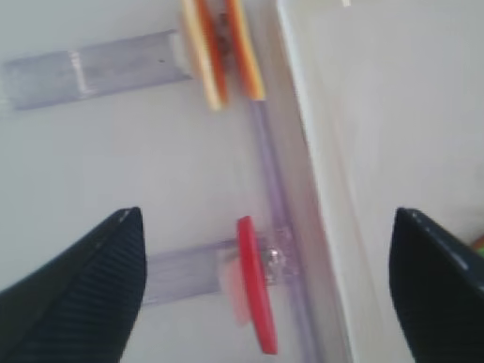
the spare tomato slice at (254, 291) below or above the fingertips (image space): below
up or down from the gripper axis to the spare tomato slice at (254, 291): down
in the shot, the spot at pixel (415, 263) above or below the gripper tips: below
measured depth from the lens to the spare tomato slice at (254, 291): 0.241 m
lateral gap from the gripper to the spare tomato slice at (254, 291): 0.005 m left
